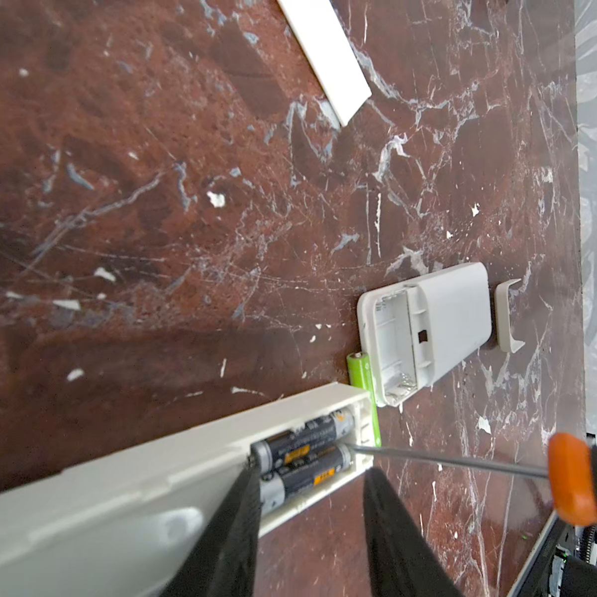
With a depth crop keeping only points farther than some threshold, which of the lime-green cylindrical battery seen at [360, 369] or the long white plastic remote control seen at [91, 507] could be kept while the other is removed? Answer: the lime-green cylindrical battery
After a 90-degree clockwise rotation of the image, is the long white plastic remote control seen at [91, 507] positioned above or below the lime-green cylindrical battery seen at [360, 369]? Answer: above
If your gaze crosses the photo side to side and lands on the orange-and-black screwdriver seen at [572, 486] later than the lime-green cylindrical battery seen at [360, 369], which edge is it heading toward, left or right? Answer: right
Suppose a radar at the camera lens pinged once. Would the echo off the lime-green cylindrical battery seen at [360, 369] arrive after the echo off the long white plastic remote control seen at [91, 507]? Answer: yes
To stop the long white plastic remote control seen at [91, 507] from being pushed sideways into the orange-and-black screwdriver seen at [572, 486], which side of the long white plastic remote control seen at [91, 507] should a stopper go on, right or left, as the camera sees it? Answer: right
